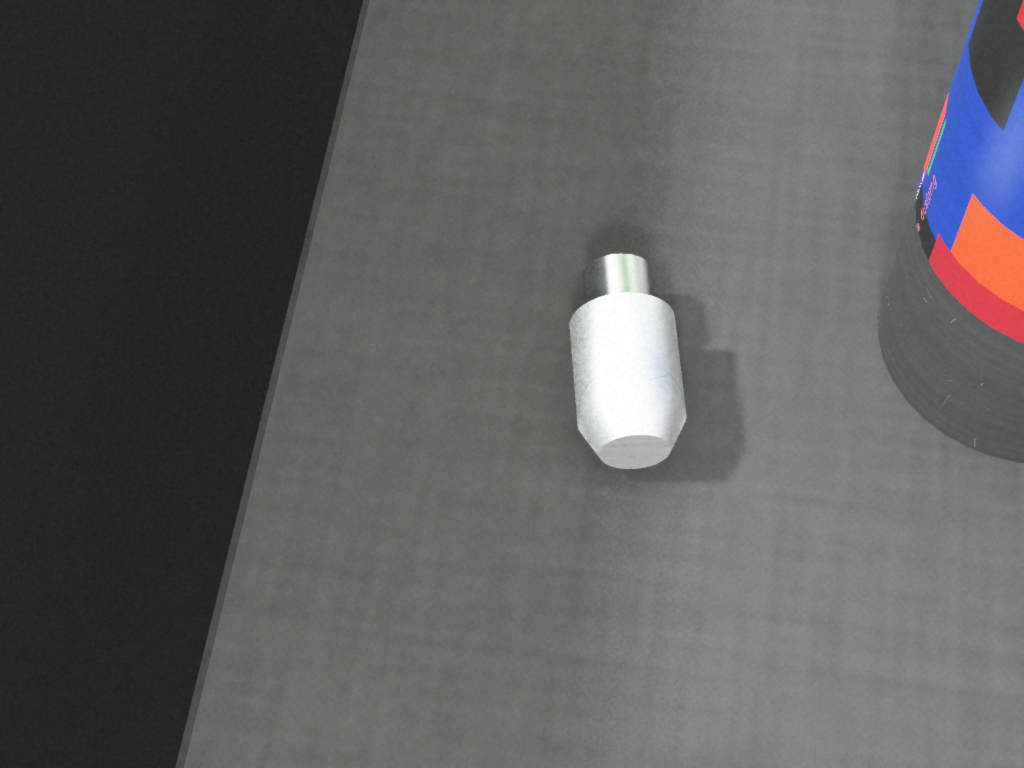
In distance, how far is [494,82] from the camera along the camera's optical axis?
15.77 inches

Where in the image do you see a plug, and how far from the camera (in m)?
(626,364), 0.337 m

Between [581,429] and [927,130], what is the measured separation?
116 millimetres

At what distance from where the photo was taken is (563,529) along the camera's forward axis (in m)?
0.342

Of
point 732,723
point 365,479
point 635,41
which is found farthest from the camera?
point 635,41

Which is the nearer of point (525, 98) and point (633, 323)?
point (633, 323)

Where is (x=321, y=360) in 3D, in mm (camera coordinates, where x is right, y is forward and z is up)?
(-39, 362, 5)

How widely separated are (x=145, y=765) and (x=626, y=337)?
0.862 feet

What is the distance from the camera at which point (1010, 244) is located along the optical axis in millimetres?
300

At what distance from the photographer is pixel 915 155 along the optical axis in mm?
390

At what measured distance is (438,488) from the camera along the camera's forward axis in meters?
0.347

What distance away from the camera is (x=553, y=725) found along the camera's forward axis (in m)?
0.321

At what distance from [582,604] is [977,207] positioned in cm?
10.4

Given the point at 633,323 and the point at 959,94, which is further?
the point at 633,323

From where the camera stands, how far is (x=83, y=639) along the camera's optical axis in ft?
1.476

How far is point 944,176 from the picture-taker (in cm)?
31.1

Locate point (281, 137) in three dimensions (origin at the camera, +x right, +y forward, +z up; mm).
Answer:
(-81, 613, 86)

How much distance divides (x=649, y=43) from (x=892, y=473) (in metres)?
0.121
